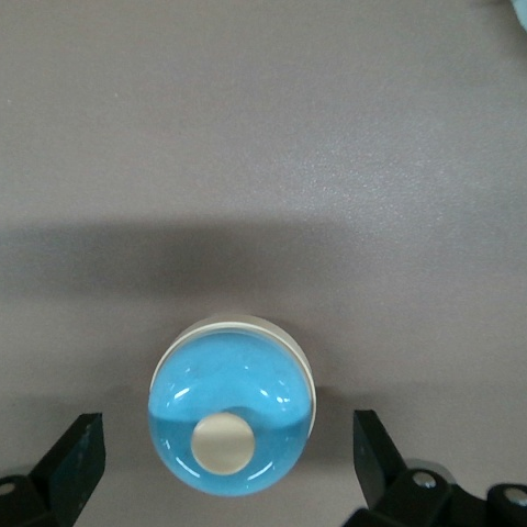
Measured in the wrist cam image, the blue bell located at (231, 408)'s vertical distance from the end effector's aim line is 2 cm up.
